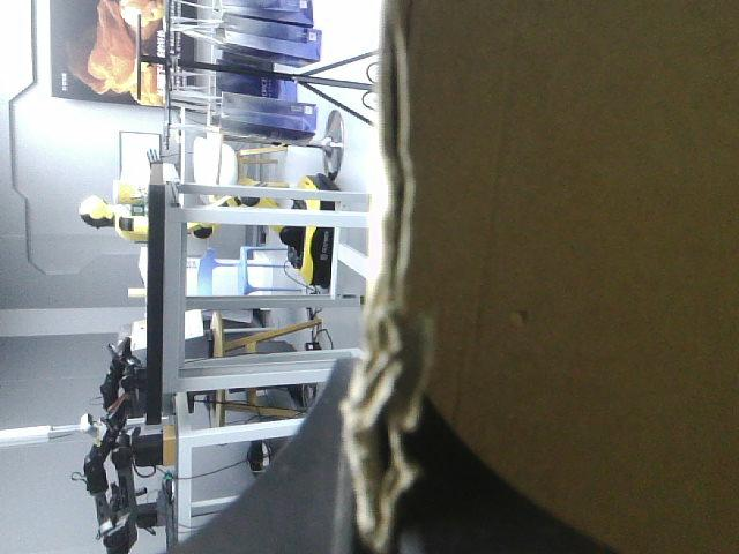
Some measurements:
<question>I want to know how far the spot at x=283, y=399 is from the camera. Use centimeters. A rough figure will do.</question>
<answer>Its depth is about 397 cm.</answer>
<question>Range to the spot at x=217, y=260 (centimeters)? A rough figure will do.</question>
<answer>475 cm or so.</answer>
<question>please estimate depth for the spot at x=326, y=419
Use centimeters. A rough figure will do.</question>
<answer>That's 9 cm.</answer>
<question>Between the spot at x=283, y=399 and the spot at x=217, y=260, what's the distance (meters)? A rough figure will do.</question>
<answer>Somewhere around 1.40 m.</answer>
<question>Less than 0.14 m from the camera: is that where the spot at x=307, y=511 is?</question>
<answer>Yes</answer>
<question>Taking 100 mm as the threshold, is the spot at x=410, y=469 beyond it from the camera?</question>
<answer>No</answer>
